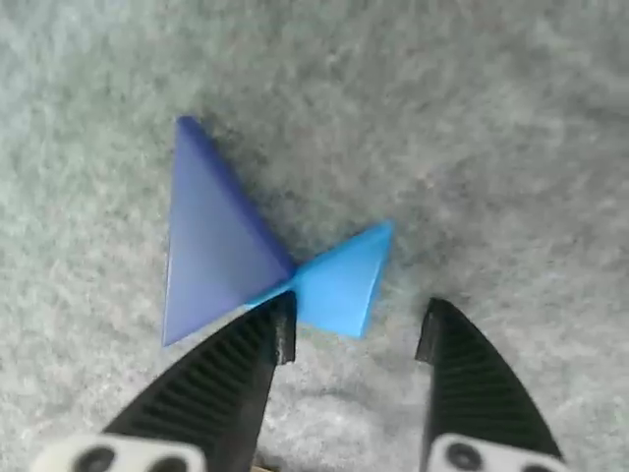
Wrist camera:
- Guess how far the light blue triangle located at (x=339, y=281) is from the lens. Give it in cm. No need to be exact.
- 12 cm
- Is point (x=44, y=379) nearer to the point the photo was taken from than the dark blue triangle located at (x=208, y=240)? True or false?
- False
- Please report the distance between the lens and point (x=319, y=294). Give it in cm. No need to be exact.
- 12 cm
